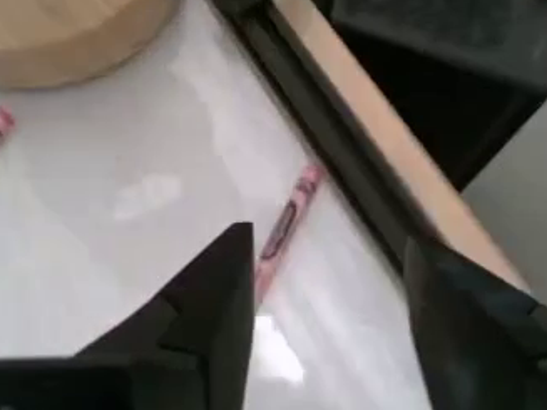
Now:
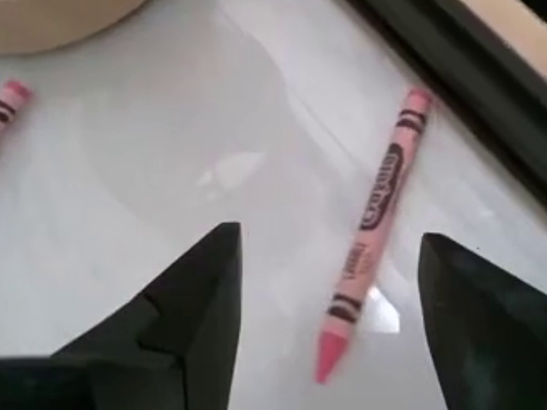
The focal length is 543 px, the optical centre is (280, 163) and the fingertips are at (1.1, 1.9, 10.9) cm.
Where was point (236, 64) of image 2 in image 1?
[183, 123]
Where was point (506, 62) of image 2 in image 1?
[374, 160]
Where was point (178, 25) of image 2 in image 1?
[141, 85]
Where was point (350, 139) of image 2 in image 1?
[257, 192]
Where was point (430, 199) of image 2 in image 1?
[314, 247]
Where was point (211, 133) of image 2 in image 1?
[155, 174]
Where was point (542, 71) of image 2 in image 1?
[399, 171]
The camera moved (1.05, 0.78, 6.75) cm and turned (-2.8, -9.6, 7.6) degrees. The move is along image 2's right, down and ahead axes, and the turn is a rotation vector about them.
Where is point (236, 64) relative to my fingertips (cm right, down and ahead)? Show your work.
Same point in image 1: (183, 123)
Lens distortion: small
With the camera's turn undone = (183, 123) rotated by (2.8, 9.6, -7.6) degrees = (268, 104)
Disparity in y = 104 - 64 = 40 px
Pixels from centre = 104 - 163 = -59 px
Depth = (focal length * move down - pixels from centre * move ahead) / disparity = (543 * 0.78 - (-59) * 6.75) / 40 = (423.54 - (-398.25)) / 40 = 821.79 / 40 = 20.5 cm
Right of the camera = (x - centre x) * depth / focal length = (236 - 280) * 20.5 / 543 = -1.7 cm
Down from the camera = (y - centre y) * depth / focal length = (64 - 163) * 20.5 / 543 = -3.7 cm
Offset = (right, down, depth) - fingertips = (-1.7, -3.7, 20.5) - (1.1, 1.9, 10.9) = (-2.8, -5.6, 9.6) cm
Would closing now pinch that exact spot? no
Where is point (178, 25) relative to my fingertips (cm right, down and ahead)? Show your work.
Same point in image 1: (141, 85)
Lens distortion: small
With the camera's turn undone = (141, 85) rotated by (2.8, 9.6, -7.6) degrees = (223, 73)
Disparity in y = 73 - 25 = 48 px
Pixels from centre = 73 - 163 = -90 px
Depth = (focal length * move down - pixels from centre * move ahead) / disparity = (543 * 0.78 - (-90) * 6.75) / 48 = (423.54 - (-607.5)) / 48 = 1031.04 / 48 = 21.5 cm
Right of the camera = (x - centre x) * depth / focal length = (178 - 280) * 21.5 / 543 = -4.0 cm
Down from the camera = (y - centre y) * depth / focal length = (25 - 163) * 21.5 / 543 = -5.5 cm
Offset = (right, down, depth) - fingertips = (-4.0, -5.5, 21.5) - (1.1, 1.9, 10.9) = (-5.1, -7.4, 10.6) cm
Would closing now pinch that exact spot? no
